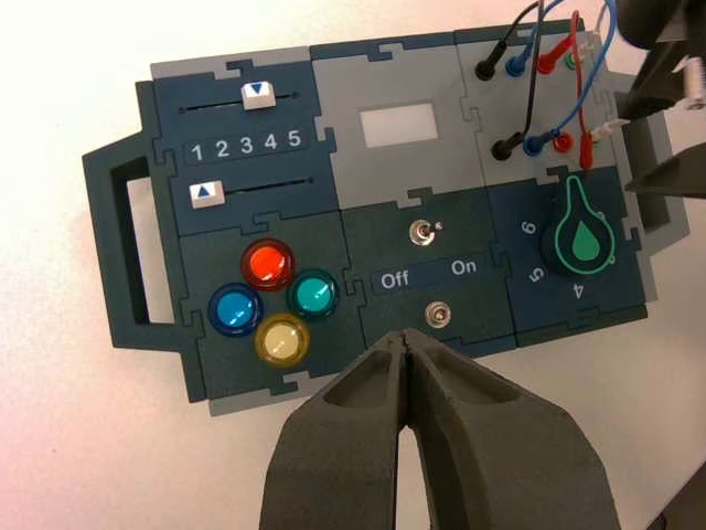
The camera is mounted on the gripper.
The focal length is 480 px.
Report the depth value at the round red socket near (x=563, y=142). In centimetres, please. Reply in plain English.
Roughly 32.5 centimeters from the viewpoint.

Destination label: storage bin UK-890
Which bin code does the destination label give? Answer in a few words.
UK-890

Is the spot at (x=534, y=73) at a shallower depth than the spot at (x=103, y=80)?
Yes

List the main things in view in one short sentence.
There is a board with two sliders, four coloured round buttons, two small metal switches, a knob, a blank white panel, plugs with wires and handles, plus dark gripper parts.

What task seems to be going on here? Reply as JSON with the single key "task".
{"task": "working with the controls and plugs on a task board"}

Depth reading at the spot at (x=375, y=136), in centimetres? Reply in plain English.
The depth is 31.1 centimeters.

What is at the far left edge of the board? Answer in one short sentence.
It is a dark carrying handle.

